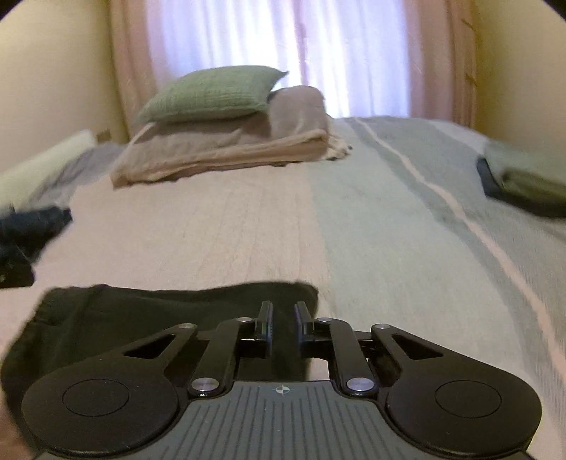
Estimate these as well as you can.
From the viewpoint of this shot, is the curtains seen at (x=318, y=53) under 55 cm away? no
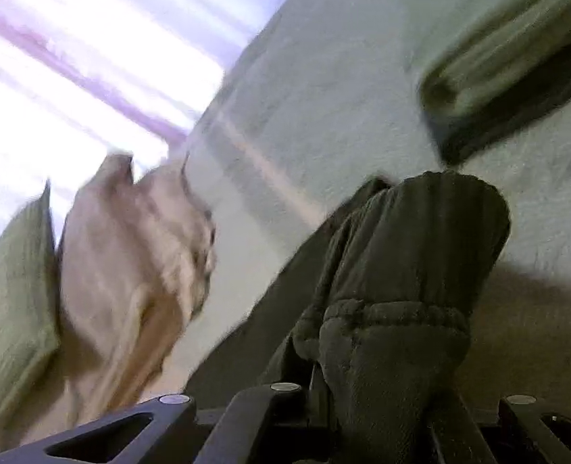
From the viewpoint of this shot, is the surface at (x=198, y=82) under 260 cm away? yes
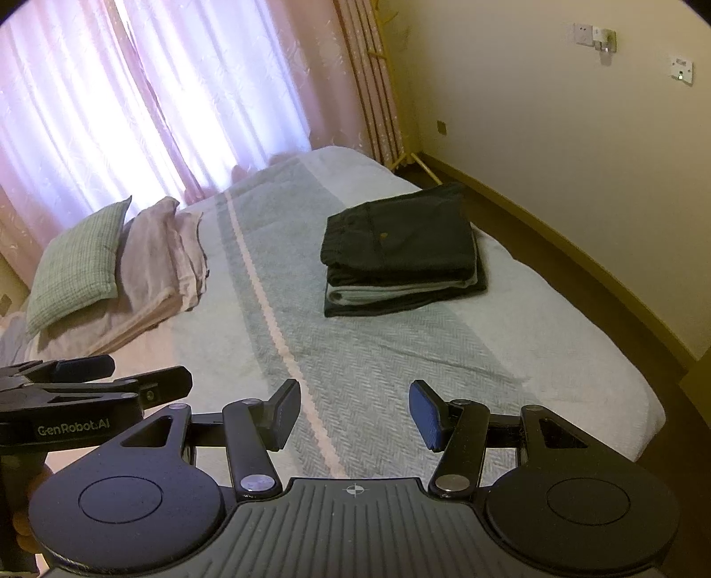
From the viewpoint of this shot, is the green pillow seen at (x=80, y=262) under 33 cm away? no
